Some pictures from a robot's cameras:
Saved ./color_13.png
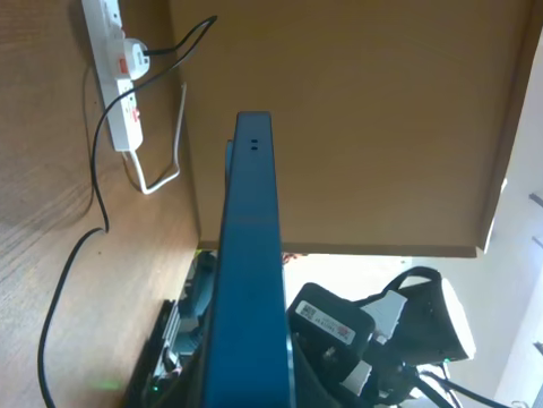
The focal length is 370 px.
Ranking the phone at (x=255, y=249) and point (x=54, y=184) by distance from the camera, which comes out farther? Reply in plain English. Of the two, the phone at (x=255, y=249) and point (x=54, y=184), the farther is point (x=54, y=184).
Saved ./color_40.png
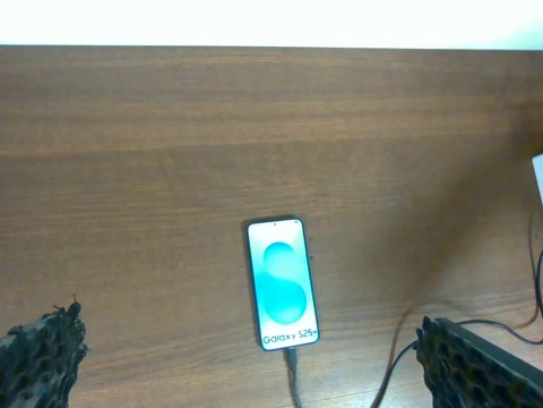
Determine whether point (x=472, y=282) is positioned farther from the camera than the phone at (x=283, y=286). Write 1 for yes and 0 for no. 1
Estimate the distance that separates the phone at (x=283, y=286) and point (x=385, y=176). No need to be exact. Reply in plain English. The phone at (x=283, y=286) and point (x=385, y=176) sit about 0.22 meters from each other.
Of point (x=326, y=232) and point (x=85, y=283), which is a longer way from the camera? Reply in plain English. Out of point (x=326, y=232) and point (x=85, y=283), the one further from the camera is point (x=326, y=232).
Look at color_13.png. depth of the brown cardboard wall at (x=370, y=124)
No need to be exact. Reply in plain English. From where the picture was taken, the brown cardboard wall at (x=370, y=124) is about 0.88 meters away.
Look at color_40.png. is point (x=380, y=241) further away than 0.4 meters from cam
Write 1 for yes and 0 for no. 1
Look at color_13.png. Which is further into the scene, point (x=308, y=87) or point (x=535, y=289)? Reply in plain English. Of point (x=308, y=87) and point (x=535, y=289), the more remote from the camera is point (x=535, y=289).
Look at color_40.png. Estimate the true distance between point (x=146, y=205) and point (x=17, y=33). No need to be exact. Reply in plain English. The direct distance between point (x=146, y=205) and point (x=17, y=33) works out to 0.27 meters.
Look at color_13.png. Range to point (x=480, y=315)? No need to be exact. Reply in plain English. Point (x=480, y=315) has a depth from the camera of 3.07 meters.
